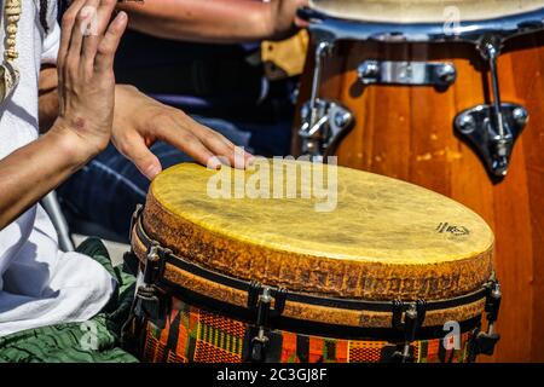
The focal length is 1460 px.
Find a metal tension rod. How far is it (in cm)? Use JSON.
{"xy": [492, 56], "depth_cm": 172.3}
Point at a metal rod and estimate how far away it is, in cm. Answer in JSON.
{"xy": [317, 80], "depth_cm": 184.1}
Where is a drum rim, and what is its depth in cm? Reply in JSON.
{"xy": [290, 295], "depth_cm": 132.9}
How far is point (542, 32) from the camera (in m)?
1.75
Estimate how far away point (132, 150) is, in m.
1.57
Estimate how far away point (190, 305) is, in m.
1.37
